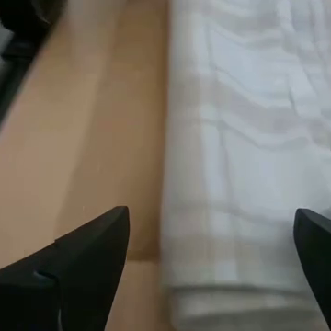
Which way is the towel at (304, 138) from the gripper, left or right?
My answer: right.
I want to point straight at the towel at (304, 138). In my camera view, up or down?
Go up to aim at the towel at (304, 138).
Measured only along the gripper's pointing direction, how far away from the fingertips is the towel at (304, 138)? (Unit: millimetres)
53 millimeters.
